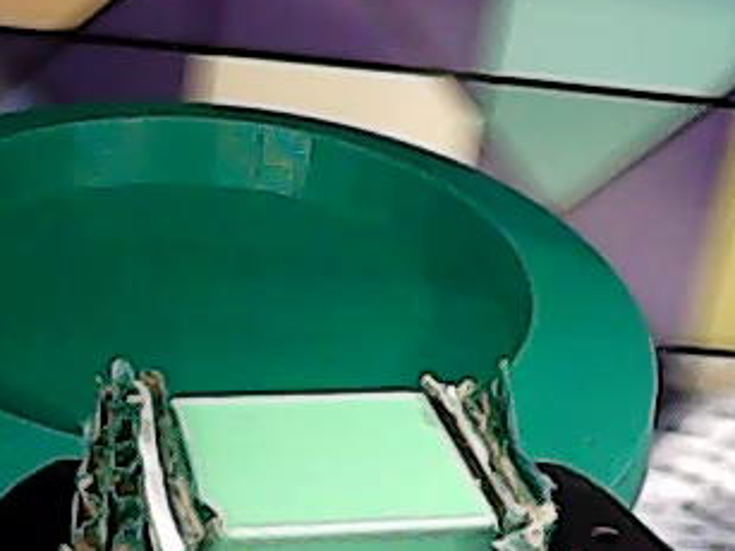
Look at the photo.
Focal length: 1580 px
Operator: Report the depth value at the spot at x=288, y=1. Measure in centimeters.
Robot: 29.4 centimeters
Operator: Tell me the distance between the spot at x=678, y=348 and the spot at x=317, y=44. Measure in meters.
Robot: 0.101 meters
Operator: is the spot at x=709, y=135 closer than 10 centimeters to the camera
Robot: no
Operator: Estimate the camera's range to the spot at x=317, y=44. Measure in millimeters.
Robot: 298 millimeters
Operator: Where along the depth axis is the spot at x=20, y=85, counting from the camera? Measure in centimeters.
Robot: 29.7 centimeters
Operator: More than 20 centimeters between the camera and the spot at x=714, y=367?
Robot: yes
